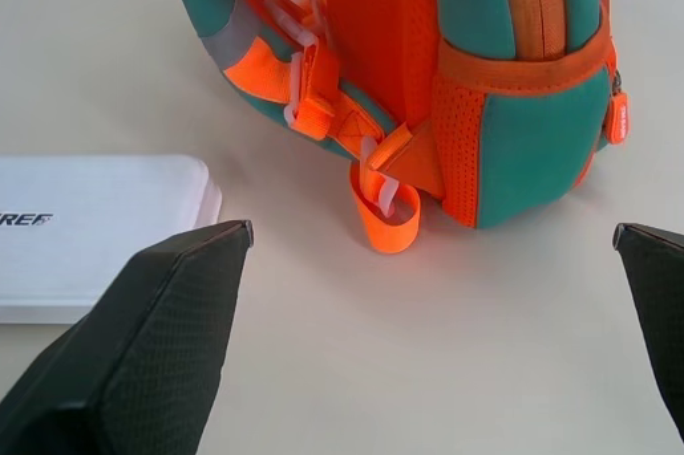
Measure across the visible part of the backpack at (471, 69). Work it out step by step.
Actual size ≈ 15.8 cm
Endpoints: (219, 69), (618, 69)
Size in pixels = 618 − 219 = 399 px
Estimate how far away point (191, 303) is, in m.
0.074
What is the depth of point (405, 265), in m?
0.247
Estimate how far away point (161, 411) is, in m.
0.065
